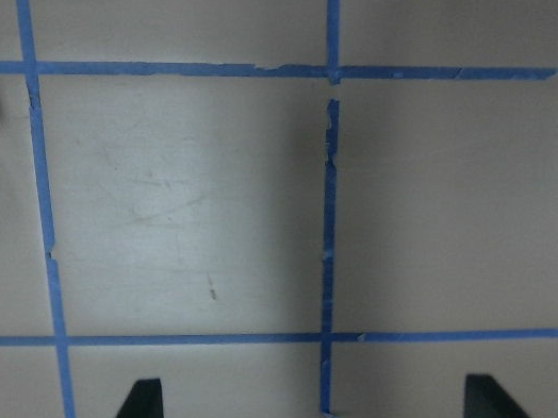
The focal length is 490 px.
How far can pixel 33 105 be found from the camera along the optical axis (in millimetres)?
389

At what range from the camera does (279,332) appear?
45.4 cm

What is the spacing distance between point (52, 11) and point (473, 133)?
1.146 feet

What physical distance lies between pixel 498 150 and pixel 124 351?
0.38 meters

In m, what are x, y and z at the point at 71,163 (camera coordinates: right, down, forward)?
(-0.170, -0.038, 0.403)

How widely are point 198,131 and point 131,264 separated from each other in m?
0.13

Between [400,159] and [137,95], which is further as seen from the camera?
[400,159]

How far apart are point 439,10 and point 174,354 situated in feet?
1.22

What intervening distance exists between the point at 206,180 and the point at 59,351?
20.9 cm

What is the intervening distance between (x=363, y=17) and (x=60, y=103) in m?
0.25

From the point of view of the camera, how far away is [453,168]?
1.391 feet

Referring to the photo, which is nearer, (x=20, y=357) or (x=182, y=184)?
(x=182, y=184)

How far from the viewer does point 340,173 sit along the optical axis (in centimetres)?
41.9

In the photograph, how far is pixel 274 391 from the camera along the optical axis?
470 millimetres

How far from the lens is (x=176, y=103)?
1.298 ft

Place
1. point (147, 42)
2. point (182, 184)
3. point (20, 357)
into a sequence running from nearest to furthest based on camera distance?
1. point (147, 42)
2. point (182, 184)
3. point (20, 357)

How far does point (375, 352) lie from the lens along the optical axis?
465 millimetres

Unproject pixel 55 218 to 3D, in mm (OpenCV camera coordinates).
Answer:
(-188, 8, 414)

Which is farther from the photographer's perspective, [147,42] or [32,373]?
[32,373]

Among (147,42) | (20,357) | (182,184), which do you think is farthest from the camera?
(20,357)

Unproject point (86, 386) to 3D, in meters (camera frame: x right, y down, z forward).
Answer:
(-0.179, 0.165, 0.456)

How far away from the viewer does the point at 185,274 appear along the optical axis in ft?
1.42

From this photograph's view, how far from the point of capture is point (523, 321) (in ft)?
1.53
